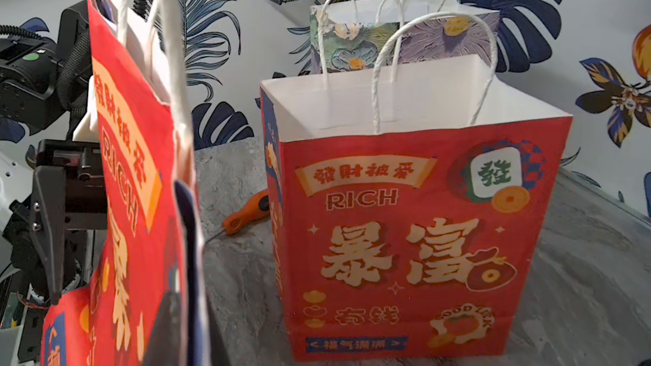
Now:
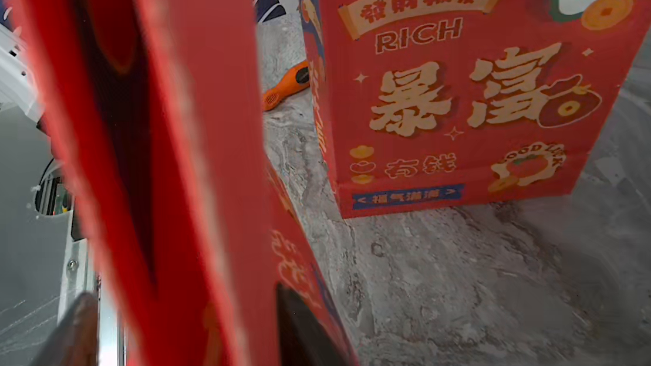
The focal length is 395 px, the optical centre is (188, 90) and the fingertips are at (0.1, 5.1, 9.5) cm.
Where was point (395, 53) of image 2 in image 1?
[343, 211]
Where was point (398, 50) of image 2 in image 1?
[345, 209]
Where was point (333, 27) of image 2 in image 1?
[290, 182]
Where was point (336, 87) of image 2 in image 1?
[291, 235]
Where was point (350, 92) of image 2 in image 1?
[304, 241]
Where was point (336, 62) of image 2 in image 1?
[292, 213]
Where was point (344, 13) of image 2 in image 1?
[300, 174]
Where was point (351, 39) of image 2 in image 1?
[305, 195]
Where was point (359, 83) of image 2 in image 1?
[312, 234]
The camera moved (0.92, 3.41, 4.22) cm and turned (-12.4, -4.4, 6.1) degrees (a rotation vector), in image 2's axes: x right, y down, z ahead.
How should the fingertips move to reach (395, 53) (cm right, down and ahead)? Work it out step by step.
Match in image 1: (343, 211)
Lens distortion: small, but non-square pixels can throw off triangulation
Depth by eye ≈ 29.8 cm
Right of the camera ≈ 15.7 cm
Down from the camera ≈ -2.6 cm
Offset = (right, down, depth) − fingertips = (15.7, -2.6, 29.8) − (0.1, 5.1, 9.5) = (15.6, -7.7, 20.3) cm
If I closed now, would that point be between the fingertips? no
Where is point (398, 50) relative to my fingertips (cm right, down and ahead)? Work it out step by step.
Match in image 1: (345, 209)
Lens distortion: small, but non-square pixels can throw off triangulation
Depth by eye ≈ 29.6 cm
Right of the camera ≈ 15.8 cm
Down from the camera ≈ -2.8 cm
Offset = (right, down, depth) − fingertips = (15.8, -2.8, 29.6) − (0.1, 5.1, 9.5) = (15.7, -7.9, 20.1) cm
If I closed now, would that point be between the fingertips? no
